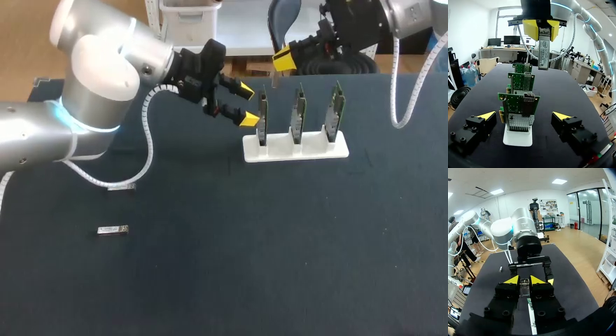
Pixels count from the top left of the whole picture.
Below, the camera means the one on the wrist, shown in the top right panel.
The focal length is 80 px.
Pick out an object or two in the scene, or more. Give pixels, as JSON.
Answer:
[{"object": "held module", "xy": [544, 54]}]

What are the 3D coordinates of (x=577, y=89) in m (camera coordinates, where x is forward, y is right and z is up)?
(0.466, 0.324, -0.033)

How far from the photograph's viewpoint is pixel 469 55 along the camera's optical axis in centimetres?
167.9

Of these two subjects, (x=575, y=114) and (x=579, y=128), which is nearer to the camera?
(x=579, y=128)

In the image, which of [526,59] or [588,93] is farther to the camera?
[526,59]

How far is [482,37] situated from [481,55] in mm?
747

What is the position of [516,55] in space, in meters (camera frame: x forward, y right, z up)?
(2.846, -0.594, 1.153)

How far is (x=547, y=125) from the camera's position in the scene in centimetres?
22.4

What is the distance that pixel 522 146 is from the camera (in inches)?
6.00

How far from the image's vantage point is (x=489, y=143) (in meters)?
0.135

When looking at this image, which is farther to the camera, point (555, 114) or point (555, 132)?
point (555, 132)

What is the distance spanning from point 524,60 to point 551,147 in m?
2.419

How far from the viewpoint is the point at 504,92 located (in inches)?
13.19

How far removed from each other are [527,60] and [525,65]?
214.3 cm

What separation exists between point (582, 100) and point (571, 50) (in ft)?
7.126

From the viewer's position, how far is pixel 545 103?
313mm

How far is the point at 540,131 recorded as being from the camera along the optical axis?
0.662 feet

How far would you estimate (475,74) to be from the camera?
1388mm
